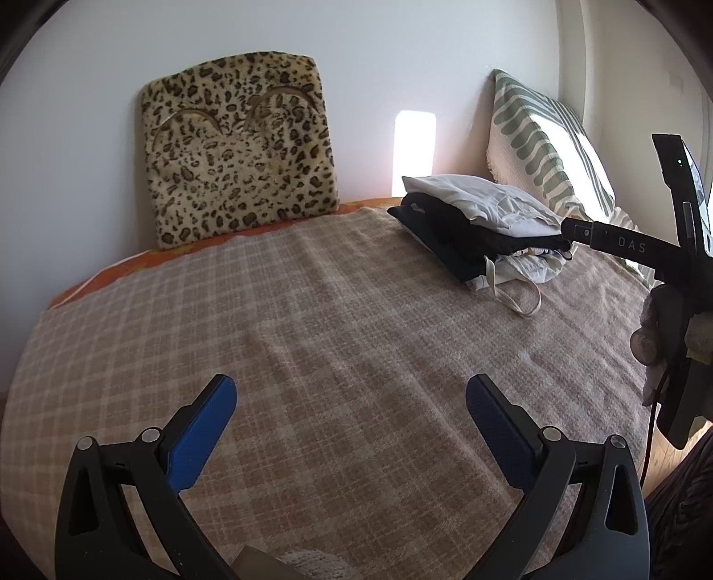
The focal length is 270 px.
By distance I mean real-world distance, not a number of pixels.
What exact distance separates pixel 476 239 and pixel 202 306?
13.98 inches

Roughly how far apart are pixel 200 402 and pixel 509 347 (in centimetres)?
27.9

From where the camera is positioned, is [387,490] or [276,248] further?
[276,248]

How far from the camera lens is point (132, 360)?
0.239m

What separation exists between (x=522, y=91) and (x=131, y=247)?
3.832 ft

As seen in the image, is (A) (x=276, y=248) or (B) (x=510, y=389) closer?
(B) (x=510, y=389)

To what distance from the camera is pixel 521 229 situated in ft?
1.040

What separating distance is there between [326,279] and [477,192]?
252mm

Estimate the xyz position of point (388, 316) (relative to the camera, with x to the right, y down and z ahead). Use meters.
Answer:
(0.041, 0.022, 0.306)

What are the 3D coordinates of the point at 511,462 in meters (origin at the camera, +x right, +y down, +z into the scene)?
(0.050, 0.052, 0.063)

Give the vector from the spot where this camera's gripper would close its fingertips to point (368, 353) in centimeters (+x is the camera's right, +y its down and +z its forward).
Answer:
(1.7, 2.2, 13.7)

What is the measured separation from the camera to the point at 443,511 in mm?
146

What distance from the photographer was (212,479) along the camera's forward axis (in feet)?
0.530

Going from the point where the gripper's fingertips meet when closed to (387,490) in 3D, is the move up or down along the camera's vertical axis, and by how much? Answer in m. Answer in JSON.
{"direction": "down", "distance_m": 0.108}

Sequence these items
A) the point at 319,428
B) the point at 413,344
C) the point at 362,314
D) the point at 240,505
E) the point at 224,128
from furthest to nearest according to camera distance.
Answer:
the point at 224,128 > the point at 362,314 > the point at 413,344 > the point at 319,428 > the point at 240,505

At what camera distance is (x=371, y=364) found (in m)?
0.257

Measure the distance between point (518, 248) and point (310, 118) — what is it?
42.0 cm

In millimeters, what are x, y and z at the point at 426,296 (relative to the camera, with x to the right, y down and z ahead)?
(92, 1, 327)

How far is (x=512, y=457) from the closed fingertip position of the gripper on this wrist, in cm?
8.5

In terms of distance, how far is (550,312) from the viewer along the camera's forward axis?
11.33 inches

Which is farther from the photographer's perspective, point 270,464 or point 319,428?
point 319,428

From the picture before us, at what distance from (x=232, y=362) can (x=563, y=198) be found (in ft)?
2.668

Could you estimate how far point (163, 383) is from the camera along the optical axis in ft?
0.724

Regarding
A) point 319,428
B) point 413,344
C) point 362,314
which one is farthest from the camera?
point 362,314

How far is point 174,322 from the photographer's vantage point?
11.39 inches

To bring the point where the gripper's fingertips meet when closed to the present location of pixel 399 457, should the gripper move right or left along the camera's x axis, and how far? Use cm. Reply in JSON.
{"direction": "right", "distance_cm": 3.7}

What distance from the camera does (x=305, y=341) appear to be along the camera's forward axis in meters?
0.276
